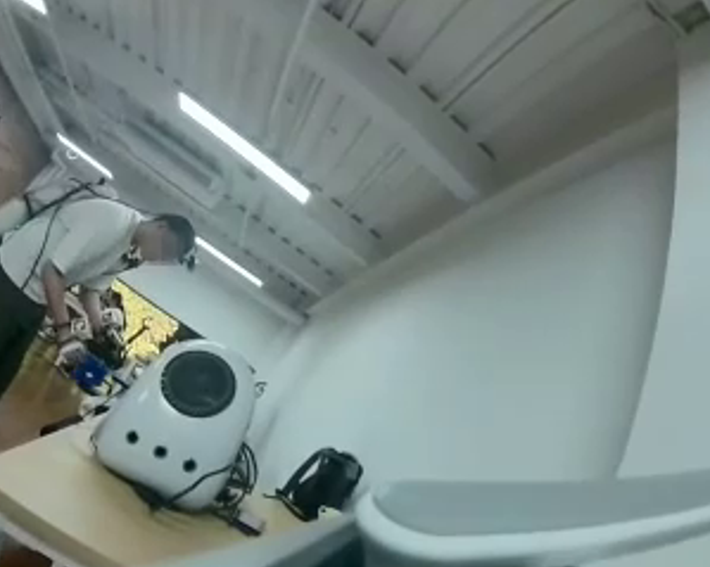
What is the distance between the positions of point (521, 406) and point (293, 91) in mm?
2782

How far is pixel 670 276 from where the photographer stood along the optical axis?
499mm

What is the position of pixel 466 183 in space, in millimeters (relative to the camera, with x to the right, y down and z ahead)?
(666, -627, 2123)

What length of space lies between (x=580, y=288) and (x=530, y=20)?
1335 mm

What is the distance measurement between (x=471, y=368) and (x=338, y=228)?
108.02 inches

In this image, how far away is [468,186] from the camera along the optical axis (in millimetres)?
2127

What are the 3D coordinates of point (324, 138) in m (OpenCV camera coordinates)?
(-0.278, -1.233, 3.044)

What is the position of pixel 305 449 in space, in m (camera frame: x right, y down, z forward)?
(-0.362, 1.102, 2.253)

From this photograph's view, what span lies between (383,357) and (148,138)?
4288 millimetres

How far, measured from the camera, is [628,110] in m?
1.342

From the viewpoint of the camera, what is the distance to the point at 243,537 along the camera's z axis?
772 millimetres

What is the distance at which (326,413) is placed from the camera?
2.330 meters

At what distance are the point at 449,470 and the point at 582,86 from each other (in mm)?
1892

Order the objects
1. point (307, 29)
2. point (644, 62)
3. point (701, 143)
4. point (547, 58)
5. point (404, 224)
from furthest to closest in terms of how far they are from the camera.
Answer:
point (404, 224) → point (307, 29) → point (547, 58) → point (644, 62) → point (701, 143)

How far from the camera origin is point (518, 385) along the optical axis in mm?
1000

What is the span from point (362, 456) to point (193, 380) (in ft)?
3.316

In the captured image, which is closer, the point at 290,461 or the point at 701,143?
the point at 701,143

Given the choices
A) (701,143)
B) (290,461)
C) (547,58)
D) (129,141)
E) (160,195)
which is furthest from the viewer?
(160,195)

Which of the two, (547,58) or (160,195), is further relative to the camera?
(160,195)

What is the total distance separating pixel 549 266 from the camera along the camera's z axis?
126.9cm

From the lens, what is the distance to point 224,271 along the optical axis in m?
5.301

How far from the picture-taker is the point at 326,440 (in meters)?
2.045
